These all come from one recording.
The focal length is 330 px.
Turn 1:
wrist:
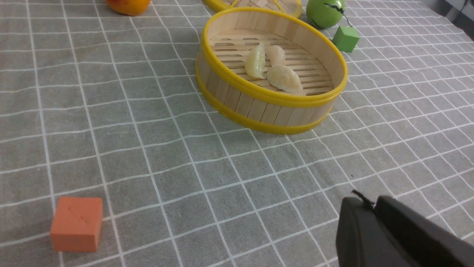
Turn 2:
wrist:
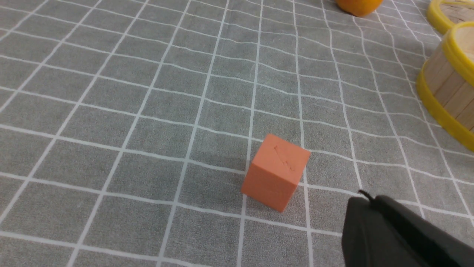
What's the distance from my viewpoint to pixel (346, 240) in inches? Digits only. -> 4.4
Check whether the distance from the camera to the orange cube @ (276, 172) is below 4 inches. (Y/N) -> N
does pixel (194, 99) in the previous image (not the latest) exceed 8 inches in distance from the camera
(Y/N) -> Y
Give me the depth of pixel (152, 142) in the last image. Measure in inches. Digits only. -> 10.3
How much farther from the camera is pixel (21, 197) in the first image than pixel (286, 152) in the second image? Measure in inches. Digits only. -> 3.1
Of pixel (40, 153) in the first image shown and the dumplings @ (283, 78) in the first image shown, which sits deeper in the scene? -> dumplings @ (283, 78) in the first image shown
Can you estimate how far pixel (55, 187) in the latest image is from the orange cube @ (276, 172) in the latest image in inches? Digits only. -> 5.6
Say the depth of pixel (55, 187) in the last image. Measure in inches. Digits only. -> 8.5
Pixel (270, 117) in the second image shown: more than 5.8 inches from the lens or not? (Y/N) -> Y
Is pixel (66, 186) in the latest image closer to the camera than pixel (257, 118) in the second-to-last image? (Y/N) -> Y
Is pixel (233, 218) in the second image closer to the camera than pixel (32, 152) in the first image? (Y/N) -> Y
